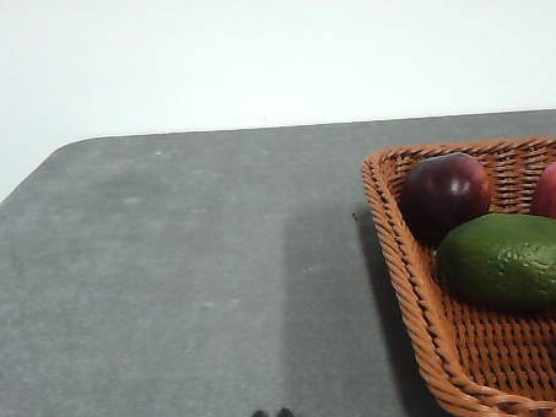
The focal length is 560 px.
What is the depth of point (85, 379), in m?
0.317
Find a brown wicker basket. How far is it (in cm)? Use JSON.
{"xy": [491, 368], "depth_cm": 29.0}
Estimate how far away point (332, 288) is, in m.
0.381
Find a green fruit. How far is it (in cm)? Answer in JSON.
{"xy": [522, 261], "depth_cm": 29.9}
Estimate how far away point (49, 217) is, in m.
0.511
